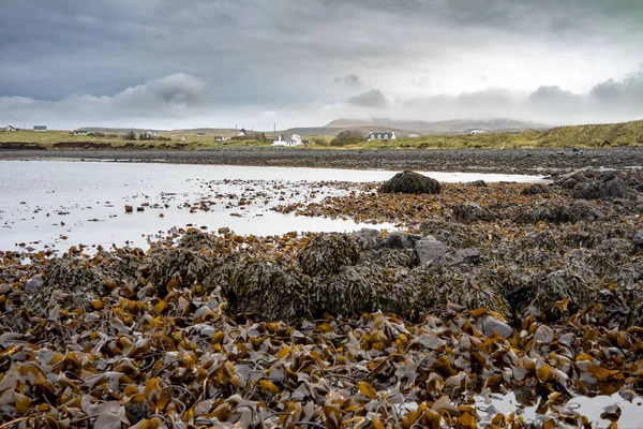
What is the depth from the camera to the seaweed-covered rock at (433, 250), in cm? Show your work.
Opposite edges: (414, 248), (447, 248)
Physical size across the view: about 36.5 cm
Size in pixels = 447 - 414 = 33 px
Focal length: about 450 px
Depth = focal length * physical size / size in pixels = 450 * 36.5 / 33 = 497.7 cm
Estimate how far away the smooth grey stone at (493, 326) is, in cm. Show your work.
Opposite edges: (479, 324), (512, 328)
Physical size across the view: about 26.3 cm
Size in pixels = sqrt((512 - 479)^2 + (328 - 324)^2) = 33 px
Depth = focal length * physical size / size in pixels = 450 * 26.3 / 33 = 358.6 cm
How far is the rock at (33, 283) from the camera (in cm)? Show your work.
Opposite edges: (25, 283), (43, 283)
Physical size across the view: about 16.6 cm
Size in pixels = 43 - 25 = 18 px
Depth = focal length * physical size / size in pixels = 450 * 16.6 / 18 = 415.0 cm
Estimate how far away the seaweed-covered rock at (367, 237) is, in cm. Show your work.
Opposite edges: (353, 237), (380, 237)
Physical size across the view: about 32.5 cm
Size in pixels = 380 - 353 = 27 px
Depth = focal length * physical size / size in pixels = 450 * 32.5 / 27 = 541.7 cm
